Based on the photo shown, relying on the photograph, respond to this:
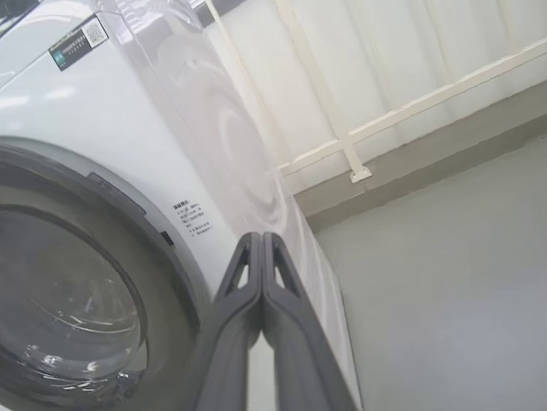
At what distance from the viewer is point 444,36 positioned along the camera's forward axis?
3.894ft

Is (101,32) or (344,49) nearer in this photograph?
(101,32)

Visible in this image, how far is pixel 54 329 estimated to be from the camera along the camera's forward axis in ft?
1.820

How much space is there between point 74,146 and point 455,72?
125.7 cm

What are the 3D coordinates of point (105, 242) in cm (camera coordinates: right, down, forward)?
(-19.4, 4.2, 38.7)

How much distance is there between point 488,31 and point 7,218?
1410 millimetres

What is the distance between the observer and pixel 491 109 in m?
1.304

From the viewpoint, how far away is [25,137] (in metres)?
0.381

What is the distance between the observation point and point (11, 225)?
0.440m

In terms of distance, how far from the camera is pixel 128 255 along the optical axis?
1.265 ft

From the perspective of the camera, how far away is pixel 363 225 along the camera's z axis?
117.6 centimetres

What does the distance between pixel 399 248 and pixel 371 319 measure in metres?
0.252

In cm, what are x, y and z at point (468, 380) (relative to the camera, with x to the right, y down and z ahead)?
(32.2, 29.0, 58.2)

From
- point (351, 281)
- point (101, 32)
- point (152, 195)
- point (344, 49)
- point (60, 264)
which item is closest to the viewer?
point (101, 32)

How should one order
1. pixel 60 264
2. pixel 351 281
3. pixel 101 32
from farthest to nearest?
1. pixel 351 281
2. pixel 60 264
3. pixel 101 32

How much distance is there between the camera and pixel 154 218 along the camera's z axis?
1.283 feet

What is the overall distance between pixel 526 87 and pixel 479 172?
462 mm

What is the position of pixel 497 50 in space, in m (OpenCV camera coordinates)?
(0.737, -0.512, 1.189)

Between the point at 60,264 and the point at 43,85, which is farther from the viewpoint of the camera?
the point at 60,264

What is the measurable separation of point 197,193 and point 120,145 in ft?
0.328

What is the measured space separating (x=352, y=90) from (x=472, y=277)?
0.796 m

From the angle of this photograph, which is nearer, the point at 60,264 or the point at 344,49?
the point at 60,264

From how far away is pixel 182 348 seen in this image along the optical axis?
42.0 cm
